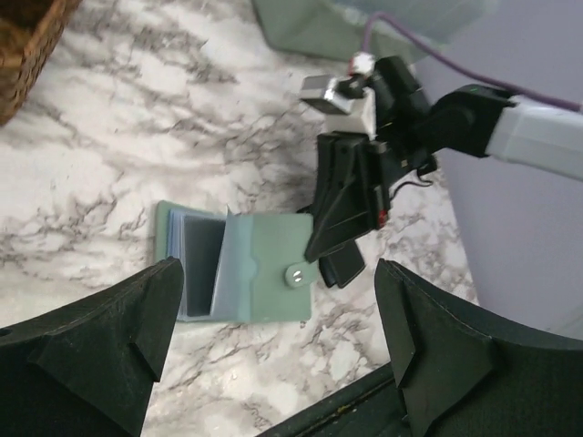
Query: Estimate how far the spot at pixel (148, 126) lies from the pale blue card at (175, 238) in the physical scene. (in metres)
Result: approximately 0.111 metres
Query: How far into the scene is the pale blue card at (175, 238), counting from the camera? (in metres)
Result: approximately 0.315 metres
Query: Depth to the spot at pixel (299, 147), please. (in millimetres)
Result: approximately 476 millimetres
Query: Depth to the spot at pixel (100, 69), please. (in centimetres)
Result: approximately 31.3 centimetres
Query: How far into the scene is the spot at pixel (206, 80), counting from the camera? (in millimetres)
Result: approximately 394 millimetres
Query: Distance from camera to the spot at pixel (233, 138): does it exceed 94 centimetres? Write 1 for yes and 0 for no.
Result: 0
